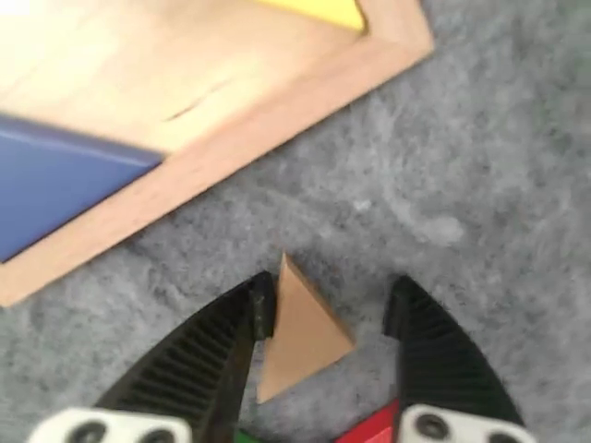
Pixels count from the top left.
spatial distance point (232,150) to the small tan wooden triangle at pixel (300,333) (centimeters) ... 5.5
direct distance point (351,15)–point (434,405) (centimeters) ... 8.1
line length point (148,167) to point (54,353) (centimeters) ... 7.0
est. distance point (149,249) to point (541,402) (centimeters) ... 14.3
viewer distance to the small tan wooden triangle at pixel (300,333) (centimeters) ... 11.9
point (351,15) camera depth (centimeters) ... 8.8
